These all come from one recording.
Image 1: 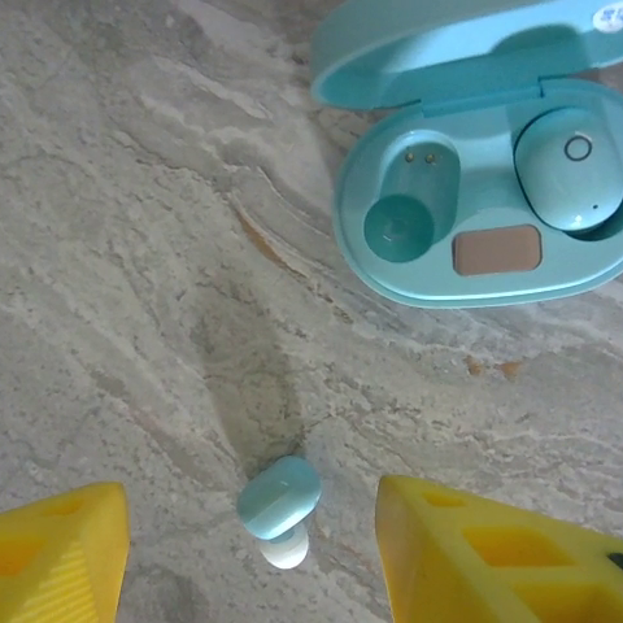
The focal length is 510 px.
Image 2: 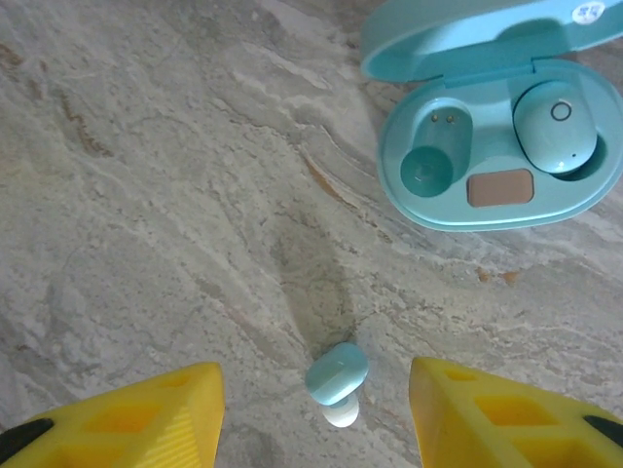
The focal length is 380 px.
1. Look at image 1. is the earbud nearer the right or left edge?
right
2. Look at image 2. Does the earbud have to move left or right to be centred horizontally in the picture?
left
